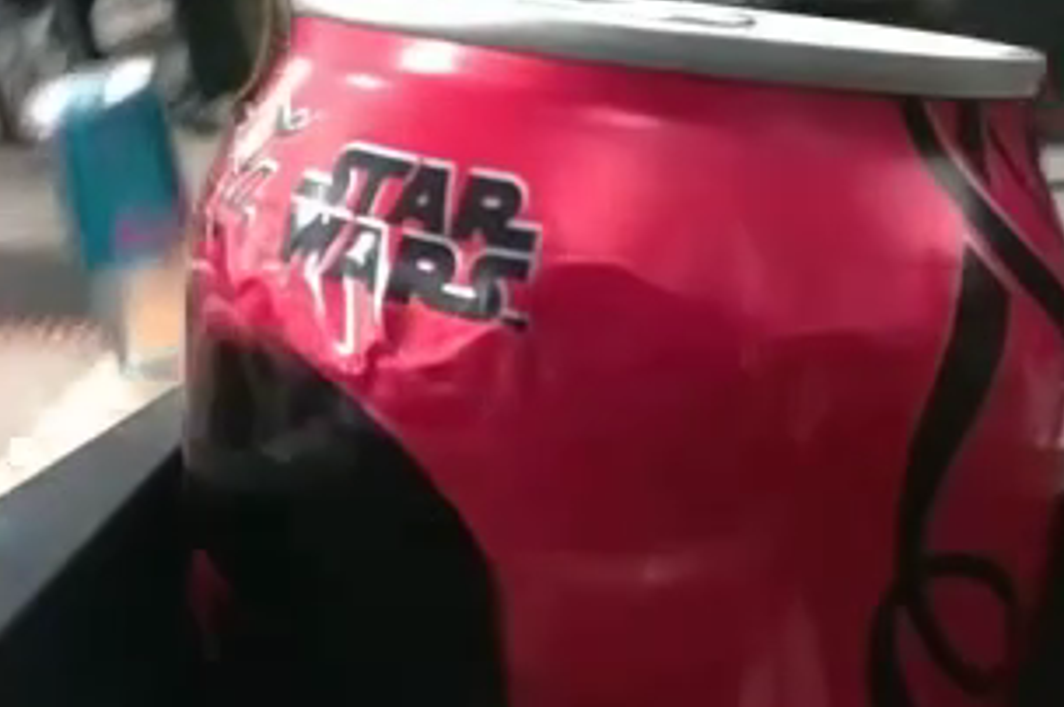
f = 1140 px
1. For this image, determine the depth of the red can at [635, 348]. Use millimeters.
63 mm
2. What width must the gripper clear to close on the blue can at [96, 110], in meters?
0.046 m
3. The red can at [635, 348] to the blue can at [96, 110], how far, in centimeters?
40.7 cm
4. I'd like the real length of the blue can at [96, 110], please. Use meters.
0.079 m
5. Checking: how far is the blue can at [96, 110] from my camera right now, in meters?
0.437 m
